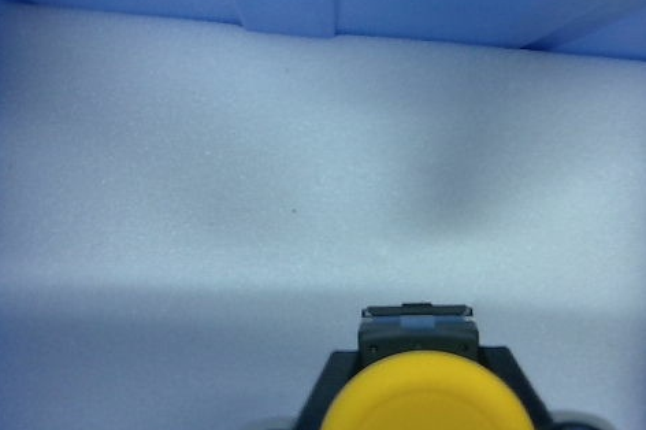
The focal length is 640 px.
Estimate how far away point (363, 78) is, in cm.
24.6
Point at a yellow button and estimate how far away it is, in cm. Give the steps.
Location: (423, 416)
Edges: (326, 418), (528, 418)
Apparent size = 528 − 326 = 202 px
Actual size ≈ 3.9 cm
Distance from the camera = focal length × actual size ÷ apparent size = 640 × 3.9 ÷ 202 = 12.4 cm
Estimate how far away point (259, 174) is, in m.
0.245
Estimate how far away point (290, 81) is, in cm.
24.4
